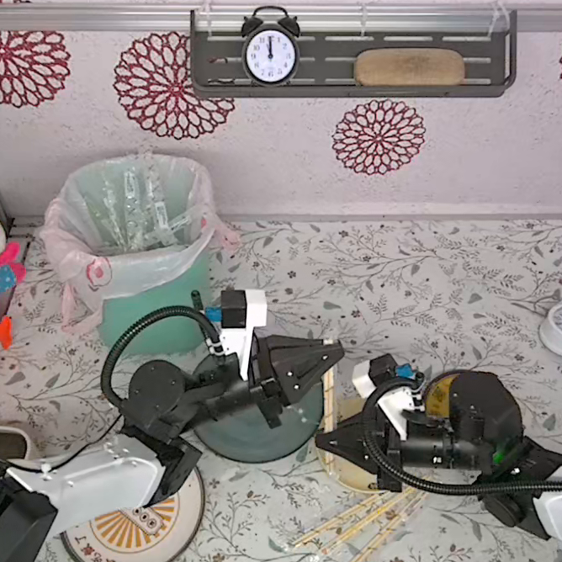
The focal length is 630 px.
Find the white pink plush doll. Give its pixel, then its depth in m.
(4, 262), 1.044 m
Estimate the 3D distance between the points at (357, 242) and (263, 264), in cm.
19.0
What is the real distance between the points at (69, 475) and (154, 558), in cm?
35.7
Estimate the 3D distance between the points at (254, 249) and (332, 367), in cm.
54.3
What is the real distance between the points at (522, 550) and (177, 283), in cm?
58.8
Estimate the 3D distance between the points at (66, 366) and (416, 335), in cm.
58.7
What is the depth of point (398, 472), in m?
0.575
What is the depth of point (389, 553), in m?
0.844
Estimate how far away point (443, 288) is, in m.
1.136
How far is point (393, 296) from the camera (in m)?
1.126
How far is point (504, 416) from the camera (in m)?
0.620
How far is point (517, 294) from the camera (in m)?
1.130
